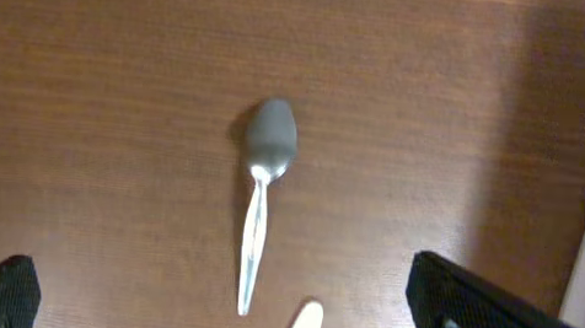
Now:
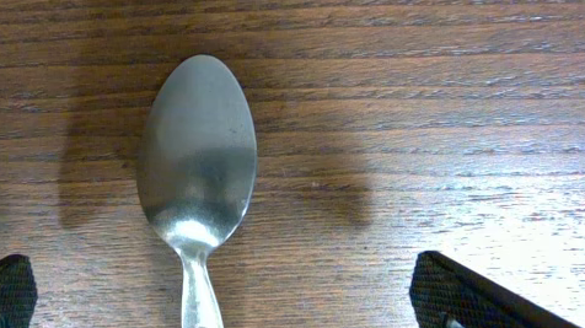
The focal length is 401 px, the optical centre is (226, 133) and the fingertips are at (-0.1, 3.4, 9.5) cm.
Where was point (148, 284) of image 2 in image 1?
[227, 202]
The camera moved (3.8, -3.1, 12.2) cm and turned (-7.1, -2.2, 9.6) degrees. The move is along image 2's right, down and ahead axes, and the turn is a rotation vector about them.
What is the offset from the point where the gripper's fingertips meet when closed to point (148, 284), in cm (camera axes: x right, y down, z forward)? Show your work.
Match in image 1: (227, 202)
Lens distortion: small
Corrected for the turn = (227, 202) rotated by (7.1, 2.2, -9.6) degrees = (249, 150)
Parallax in y = 150 - 284 = -134 px
Pixels from centre = 150 - 133 = 17 px
Depth = (focal length * move down - pixels from centre * move ahead) / parallax = (401 * (-3.1) - 17 * 12.2) / (-134) = (-1243.1 - 207.4) / (-134) = -1450.5 / (-134) = 10.8 cm
Right of the camera = (x - centre x) * depth / focal length = (148 - 226) * 10.8 / 401 = -2.1 cm
Down from the camera = (y - centre y) * depth / focal length = (284 - 133) * 10.8 / 401 = 4.1 cm
From the fingertips = (right, down, depth) - fingertips = (-2.1, 4.1, 10.8) - (-0.1, 3.4, 9.5) = (-2.0, 0.7, 1.3) cm
Would the fingertips close on that exact spot? maybe
